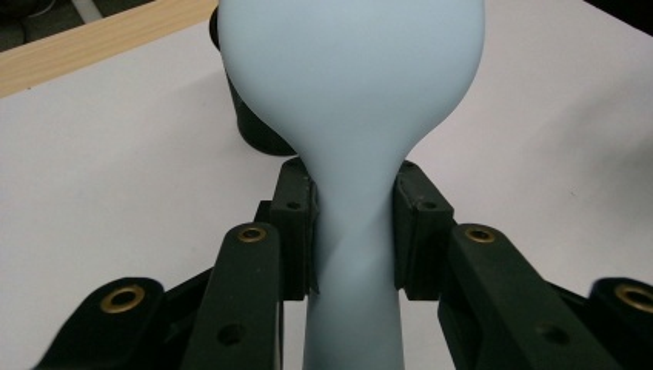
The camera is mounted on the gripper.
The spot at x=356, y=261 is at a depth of 9.2 cm.
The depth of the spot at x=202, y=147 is 28.5 cm.
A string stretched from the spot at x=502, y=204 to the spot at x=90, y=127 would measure 35.8 cm.
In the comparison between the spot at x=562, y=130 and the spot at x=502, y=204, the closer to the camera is the spot at x=502, y=204.
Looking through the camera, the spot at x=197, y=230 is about 24.8 cm away.
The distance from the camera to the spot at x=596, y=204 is 28.0 cm.
